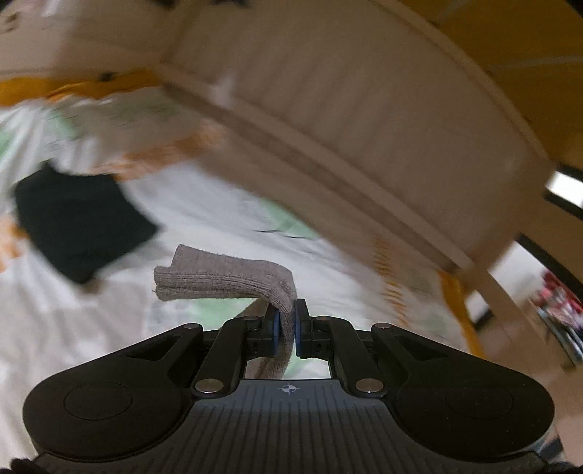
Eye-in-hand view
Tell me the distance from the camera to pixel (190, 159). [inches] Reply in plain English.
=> The photo places pixel (190, 159) at a depth of 33.0 inches.
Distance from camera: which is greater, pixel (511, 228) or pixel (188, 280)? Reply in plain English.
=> Given pixel (511, 228) and pixel (188, 280), the farther one from the lens is pixel (511, 228).
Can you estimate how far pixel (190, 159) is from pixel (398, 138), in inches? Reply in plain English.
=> The 3D distance between pixel (398, 138) and pixel (190, 159) comes to 34.4 inches.
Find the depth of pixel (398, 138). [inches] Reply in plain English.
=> The z-distance from the camera to pixel (398, 138) is 42.4 inches.
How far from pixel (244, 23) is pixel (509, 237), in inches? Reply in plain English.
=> Straight-line distance, pixel (509, 237) to pixel (244, 23): 64.5 inches.
